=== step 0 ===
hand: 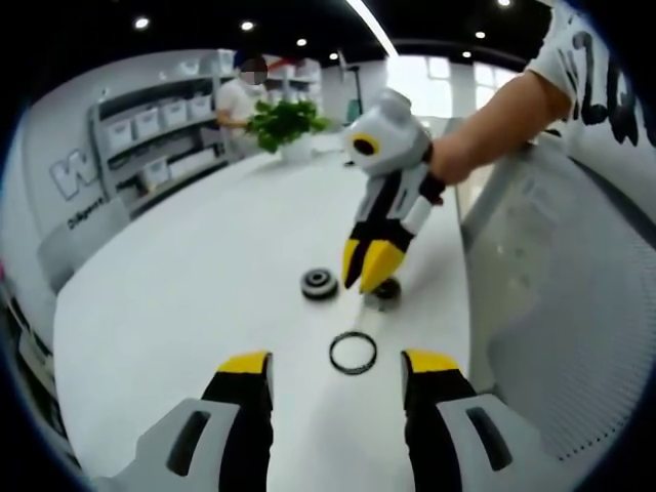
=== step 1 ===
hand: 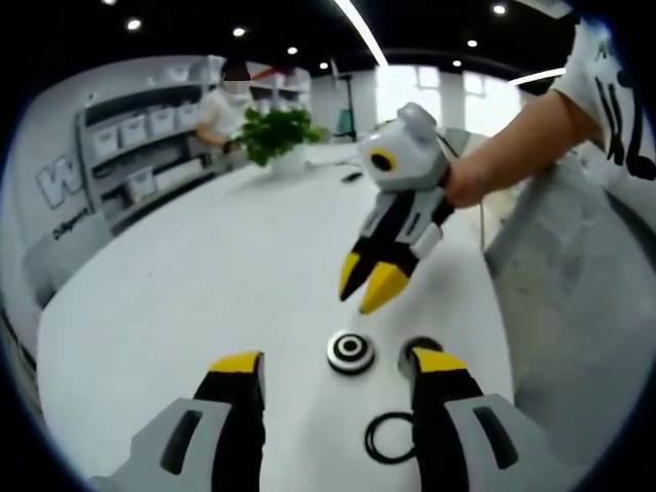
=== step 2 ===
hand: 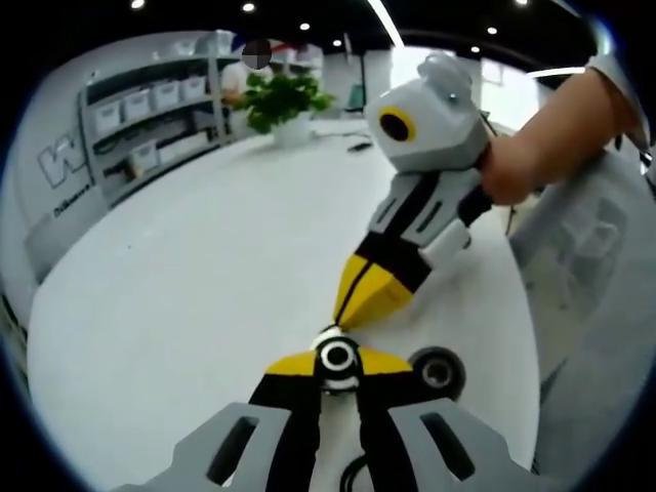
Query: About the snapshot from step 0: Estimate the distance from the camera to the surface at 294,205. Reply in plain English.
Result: Its depth is about 47.9 cm.
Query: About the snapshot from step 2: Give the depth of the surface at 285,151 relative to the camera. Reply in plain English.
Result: 67.1 cm.
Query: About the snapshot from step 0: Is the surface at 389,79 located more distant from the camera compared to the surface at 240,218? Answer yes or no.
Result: Yes
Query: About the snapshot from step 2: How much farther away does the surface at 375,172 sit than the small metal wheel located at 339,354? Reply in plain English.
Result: 29.7 cm.
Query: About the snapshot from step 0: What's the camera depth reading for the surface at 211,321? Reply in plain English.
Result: It's 22.6 cm away.
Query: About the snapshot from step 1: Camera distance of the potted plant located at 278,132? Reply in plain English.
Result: Roughly 67.6 cm.
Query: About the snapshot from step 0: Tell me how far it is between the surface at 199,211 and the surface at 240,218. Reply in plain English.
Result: Roughly 22.3 cm in a straight line.
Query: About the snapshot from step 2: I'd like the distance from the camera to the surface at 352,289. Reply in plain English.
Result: 14.3 cm or so.
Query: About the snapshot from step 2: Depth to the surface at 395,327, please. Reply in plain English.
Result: Depth: 15.2 cm.
